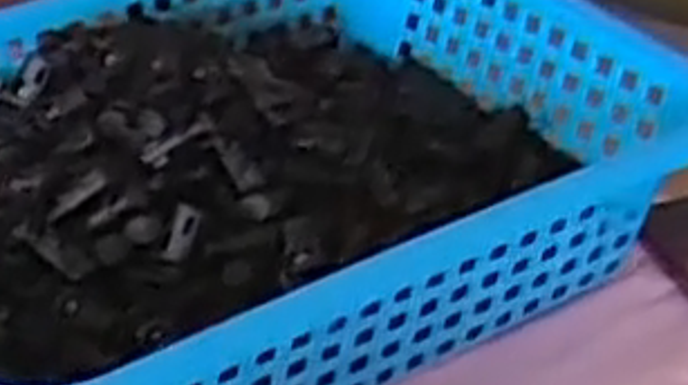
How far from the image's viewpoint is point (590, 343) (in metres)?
0.563

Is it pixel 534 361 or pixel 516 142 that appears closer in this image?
pixel 534 361

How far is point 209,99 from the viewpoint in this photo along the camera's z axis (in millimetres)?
545

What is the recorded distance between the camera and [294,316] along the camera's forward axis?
0.469 meters

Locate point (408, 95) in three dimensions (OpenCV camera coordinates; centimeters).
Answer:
(2.7, -4.0, 64.8)

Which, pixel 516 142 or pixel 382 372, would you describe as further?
pixel 516 142

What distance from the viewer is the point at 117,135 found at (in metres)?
0.552

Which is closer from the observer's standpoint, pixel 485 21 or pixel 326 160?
pixel 326 160

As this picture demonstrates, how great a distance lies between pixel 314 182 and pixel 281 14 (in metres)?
0.136

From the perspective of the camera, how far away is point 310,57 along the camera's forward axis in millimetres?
629

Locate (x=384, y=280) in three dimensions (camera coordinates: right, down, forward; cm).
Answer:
(1.2, 2.7, 48.7)

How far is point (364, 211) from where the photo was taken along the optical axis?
1.818ft

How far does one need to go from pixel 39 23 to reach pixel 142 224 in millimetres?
126

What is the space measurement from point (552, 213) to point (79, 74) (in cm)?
17.7

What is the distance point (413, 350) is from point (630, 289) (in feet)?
0.328

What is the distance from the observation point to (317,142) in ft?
1.861

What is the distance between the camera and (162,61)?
1.783ft

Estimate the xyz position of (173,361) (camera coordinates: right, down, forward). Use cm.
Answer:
(-4.9, 4.8, 45.0)

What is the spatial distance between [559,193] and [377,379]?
8.6 centimetres

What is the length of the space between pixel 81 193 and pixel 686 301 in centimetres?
22.5

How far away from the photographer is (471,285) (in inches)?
20.65
